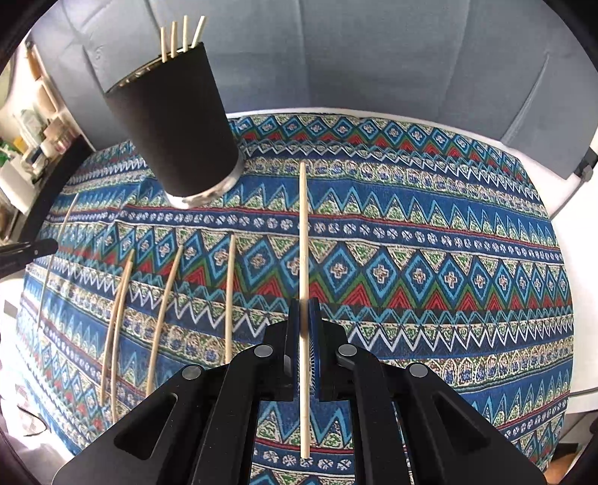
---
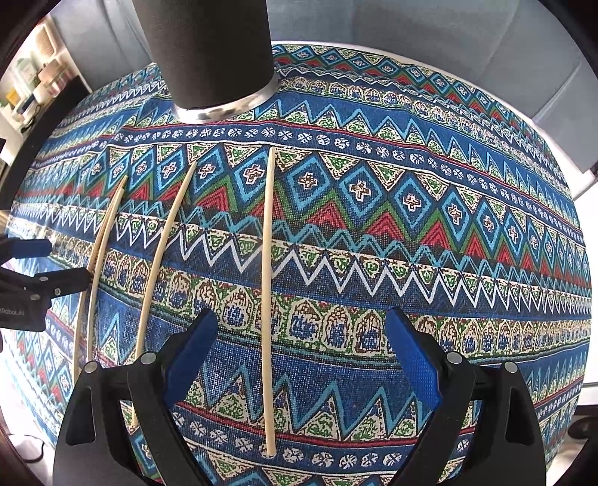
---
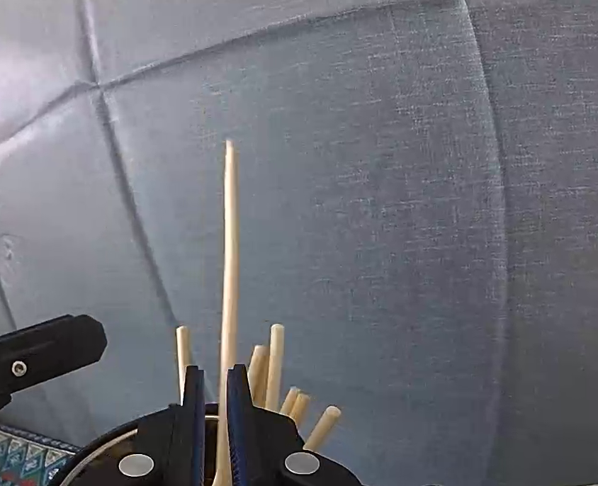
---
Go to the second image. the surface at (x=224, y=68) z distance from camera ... 0.135 meters.
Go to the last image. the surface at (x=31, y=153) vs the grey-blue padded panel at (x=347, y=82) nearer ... The grey-blue padded panel at (x=347, y=82).
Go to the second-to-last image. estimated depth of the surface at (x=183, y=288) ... 0.124 meters.
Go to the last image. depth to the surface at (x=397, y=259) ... 0.220 meters.
